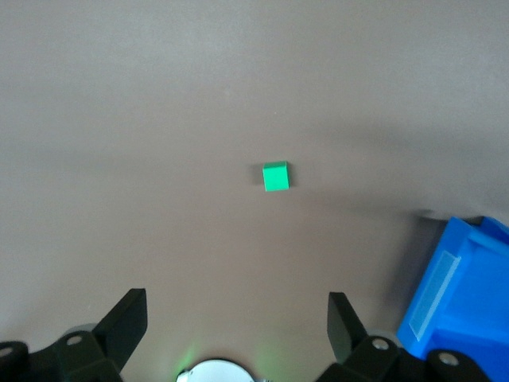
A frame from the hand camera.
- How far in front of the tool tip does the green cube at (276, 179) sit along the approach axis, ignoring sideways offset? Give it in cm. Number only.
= 29.7
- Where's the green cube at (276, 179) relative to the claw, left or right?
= right
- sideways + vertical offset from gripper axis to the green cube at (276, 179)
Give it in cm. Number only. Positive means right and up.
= [3.8, 5.8]
